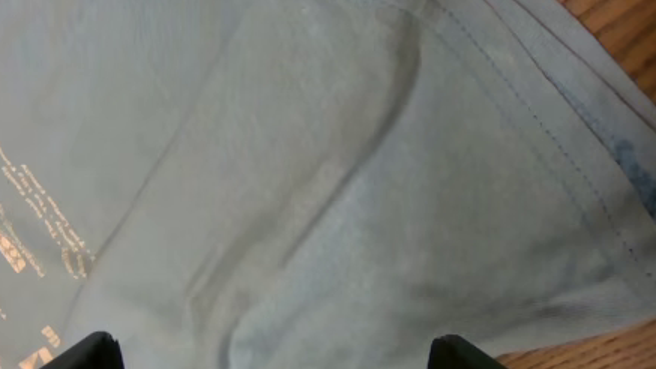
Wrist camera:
I want to know how far the point at (x=219, y=264) is from the camera. -> Approximately 22.7 cm.
Using depth, how far is the point at (x=395, y=47) from the point at (x=461, y=75)? -> Approximately 2.3 cm.
What depth does the camera see the point at (x=461, y=75) at? -> Approximately 15.9 cm.
Check whether the distance from the camera to the point at (x=194, y=221) is below 14 cm. Return a boolean. -> False
Distance, the point at (x=194, y=221) to the point at (x=270, y=114)? -> Approximately 7.0 cm.
How distant is the point at (x=219, y=264) from the point at (x=541, y=134)? -> Approximately 14.6 cm.
checking depth order, the point at (x=44, y=336) or the point at (x=270, y=114) nearer the camera? -> The point at (x=270, y=114).
